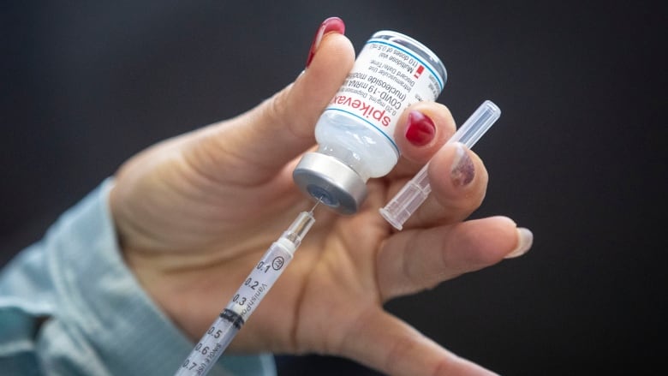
Q: Depth to the vial cap at <331, 182>, please.
A: 0.24 meters
Q: Does the vaccine vial at <368, 120> appear closer to the camera than the point at <611, 146> in this picture?
A: yes
Q: Report the depth value at the point at <274, 192>.
A: 0.30 meters
Q: Find the depth of the point at <160, 229>.
A: 0.32 meters
Q: Looking at this photo, what's the depth of the point at <193, 307>?
A: 0.31 meters
Q: Straight-line distance, the vial cap at <331, 182> to the point at <193, 307>?
A: 0.09 meters
